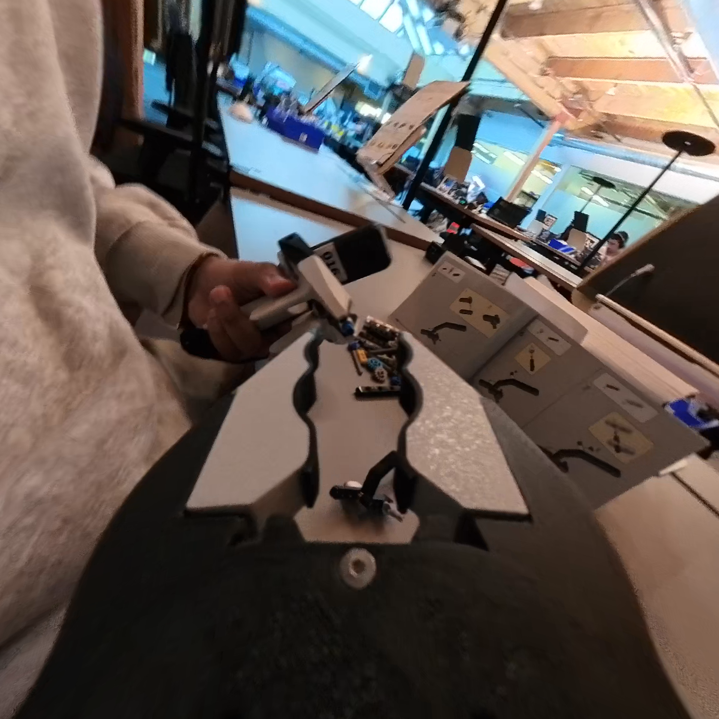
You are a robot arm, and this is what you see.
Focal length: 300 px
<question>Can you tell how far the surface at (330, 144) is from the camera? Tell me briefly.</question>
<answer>Depth: 430.7 cm.</answer>
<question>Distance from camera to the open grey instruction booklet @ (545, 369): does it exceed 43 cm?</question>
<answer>no</answer>
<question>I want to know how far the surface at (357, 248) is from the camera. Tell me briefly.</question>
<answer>About 29.1 cm from the camera.</answer>
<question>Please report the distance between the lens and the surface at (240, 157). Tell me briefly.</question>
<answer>Somewhere near 81.0 cm.</answer>
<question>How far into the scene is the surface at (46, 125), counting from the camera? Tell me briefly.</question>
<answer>Close to 14.9 cm.</answer>
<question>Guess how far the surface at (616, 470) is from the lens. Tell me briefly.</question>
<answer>Looks like 27.7 cm.</answer>
